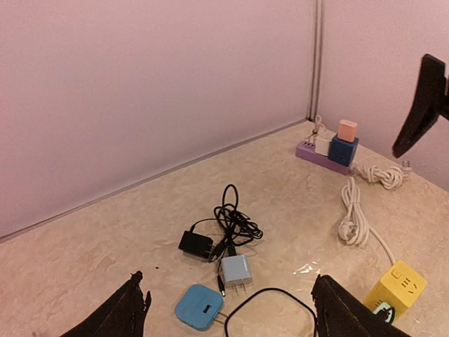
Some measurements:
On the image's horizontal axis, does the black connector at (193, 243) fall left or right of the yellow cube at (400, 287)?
left
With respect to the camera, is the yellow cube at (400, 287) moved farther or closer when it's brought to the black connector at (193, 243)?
farther
